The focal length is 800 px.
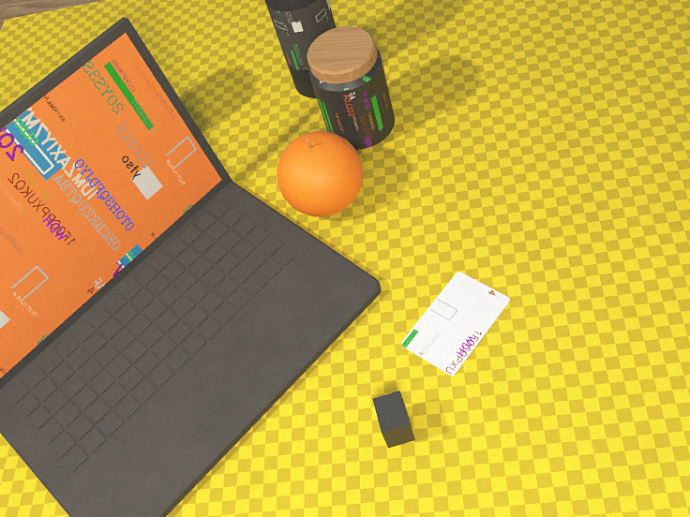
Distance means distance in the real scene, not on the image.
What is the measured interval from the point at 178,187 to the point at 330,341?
0.714ft

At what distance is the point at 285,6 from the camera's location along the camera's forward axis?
76.4cm

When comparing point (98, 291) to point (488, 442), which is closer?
point (488, 442)

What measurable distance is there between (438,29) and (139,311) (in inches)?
17.45

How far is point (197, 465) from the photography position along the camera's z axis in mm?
636

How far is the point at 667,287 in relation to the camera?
0.652 meters

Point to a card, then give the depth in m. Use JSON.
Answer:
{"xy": [455, 323], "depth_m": 0.673}

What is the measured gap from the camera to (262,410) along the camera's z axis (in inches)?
25.78

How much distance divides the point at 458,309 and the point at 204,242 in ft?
0.824

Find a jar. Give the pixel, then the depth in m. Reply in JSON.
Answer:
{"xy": [351, 86], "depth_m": 0.733}

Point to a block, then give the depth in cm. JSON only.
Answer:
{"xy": [393, 419], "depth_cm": 60.3}

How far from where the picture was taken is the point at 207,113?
884mm

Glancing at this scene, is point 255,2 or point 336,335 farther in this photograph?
point 255,2

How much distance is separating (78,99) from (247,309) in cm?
22.7

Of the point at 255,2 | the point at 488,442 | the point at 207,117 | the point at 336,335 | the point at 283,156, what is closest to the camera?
the point at 488,442

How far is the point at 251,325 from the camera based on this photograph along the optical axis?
0.700 metres

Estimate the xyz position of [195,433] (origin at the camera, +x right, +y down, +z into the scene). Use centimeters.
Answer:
(-12.1, 14.2, 65.3)

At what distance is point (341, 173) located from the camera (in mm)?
716

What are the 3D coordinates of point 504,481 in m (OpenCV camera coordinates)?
(0.118, 0.165, 0.591)

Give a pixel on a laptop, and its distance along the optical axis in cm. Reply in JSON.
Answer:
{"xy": [134, 291], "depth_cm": 74.7}

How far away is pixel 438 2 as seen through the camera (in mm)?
909
